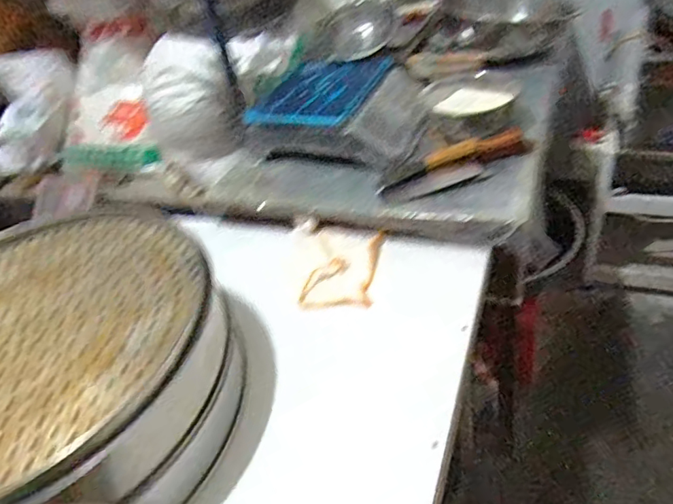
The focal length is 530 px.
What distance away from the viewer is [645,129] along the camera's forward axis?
1.592 m

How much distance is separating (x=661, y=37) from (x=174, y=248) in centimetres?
138.2

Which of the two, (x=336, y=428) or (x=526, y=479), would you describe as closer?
(x=336, y=428)

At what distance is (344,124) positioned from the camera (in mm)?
1080

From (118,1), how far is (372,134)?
1.082 metres

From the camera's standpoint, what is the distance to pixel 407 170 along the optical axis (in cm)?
101.9

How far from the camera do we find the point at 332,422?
79.0 centimetres

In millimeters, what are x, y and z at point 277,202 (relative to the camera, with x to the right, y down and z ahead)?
(-117, -100, 1060)

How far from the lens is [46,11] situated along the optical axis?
165.1 cm

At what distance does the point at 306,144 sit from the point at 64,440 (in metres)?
0.743

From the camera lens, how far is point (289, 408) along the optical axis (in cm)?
78.6

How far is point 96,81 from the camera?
5.793 feet

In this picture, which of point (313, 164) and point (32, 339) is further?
point (313, 164)

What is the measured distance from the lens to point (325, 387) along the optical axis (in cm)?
81.4

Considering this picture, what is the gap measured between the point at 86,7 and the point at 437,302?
58.43 inches

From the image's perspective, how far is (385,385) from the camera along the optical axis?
81.6 cm

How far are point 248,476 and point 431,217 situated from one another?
20.33 inches

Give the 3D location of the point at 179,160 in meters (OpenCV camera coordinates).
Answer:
(-0.477, -0.277, 1.611)

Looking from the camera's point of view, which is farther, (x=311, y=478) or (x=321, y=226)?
(x=321, y=226)

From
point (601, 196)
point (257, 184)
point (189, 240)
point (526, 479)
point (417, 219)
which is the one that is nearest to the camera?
point (189, 240)

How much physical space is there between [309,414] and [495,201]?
1.575 feet

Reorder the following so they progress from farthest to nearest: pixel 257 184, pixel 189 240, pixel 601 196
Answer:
pixel 601 196 → pixel 257 184 → pixel 189 240

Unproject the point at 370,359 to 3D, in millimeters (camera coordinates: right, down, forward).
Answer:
(54, 170, 837)
